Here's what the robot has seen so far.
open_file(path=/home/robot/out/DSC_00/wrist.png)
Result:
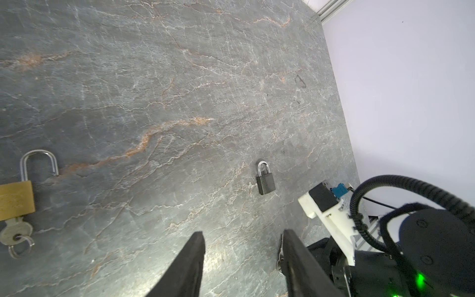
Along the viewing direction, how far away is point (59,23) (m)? 0.170 m
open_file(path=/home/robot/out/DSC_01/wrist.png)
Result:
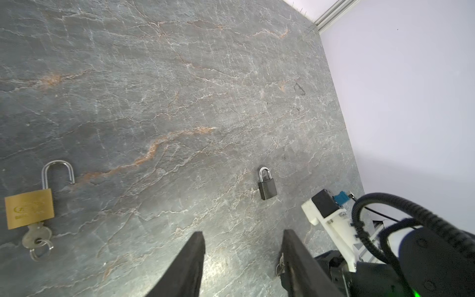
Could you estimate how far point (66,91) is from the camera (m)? 0.174 m
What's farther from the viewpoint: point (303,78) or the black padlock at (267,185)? point (303,78)
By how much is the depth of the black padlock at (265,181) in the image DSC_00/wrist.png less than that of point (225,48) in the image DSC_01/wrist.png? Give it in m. 0.045 m
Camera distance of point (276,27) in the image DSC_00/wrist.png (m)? 0.421 m
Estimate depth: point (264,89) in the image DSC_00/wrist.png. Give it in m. 0.344 m
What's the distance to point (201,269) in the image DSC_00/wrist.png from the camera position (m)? 0.091 m
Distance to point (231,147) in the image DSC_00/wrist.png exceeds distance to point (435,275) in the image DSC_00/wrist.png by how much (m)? 0.144 m
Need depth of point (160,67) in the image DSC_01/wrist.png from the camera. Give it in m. 0.239 m
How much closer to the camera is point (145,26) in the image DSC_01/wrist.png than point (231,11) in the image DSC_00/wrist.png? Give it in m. 0.088 m
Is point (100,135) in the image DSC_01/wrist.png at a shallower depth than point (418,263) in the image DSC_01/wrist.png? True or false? false
